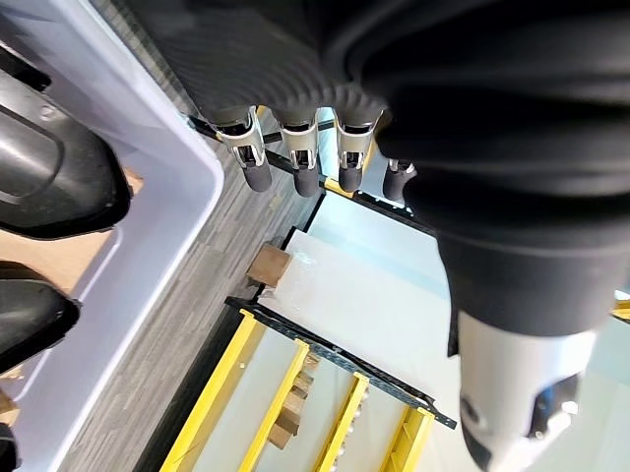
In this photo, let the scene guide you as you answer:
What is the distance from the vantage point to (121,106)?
0.324m

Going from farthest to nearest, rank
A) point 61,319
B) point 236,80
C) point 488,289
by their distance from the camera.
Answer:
point 61,319, point 236,80, point 488,289

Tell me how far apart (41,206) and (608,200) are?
0.396 m

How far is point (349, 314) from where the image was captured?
162.5 centimetres

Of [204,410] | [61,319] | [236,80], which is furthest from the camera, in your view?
[204,410]

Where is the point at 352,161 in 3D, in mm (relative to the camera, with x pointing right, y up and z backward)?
(16, 47, -158)

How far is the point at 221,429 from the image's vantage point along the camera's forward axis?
1405mm

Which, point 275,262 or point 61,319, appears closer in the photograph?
point 61,319

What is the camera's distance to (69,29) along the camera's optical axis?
22.5cm

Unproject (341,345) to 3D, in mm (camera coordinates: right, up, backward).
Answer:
(97, -469, -1569)

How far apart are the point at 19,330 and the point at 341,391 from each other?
1.275m

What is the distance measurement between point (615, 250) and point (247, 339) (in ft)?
4.683

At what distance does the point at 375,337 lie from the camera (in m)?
1.588

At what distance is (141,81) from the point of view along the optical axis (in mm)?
282

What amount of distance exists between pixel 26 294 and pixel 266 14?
382 mm

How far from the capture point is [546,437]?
0.062 metres

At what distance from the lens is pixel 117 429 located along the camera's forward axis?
102.5cm

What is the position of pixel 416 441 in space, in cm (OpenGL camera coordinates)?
(40.4, -80.0, -132.0)

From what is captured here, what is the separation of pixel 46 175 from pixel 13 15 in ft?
0.416

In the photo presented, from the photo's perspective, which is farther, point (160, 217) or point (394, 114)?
point (160, 217)

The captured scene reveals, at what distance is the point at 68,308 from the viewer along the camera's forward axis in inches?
13.47

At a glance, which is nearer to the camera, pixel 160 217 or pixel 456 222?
pixel 456 222

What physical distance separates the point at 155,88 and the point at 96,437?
1.117 meters
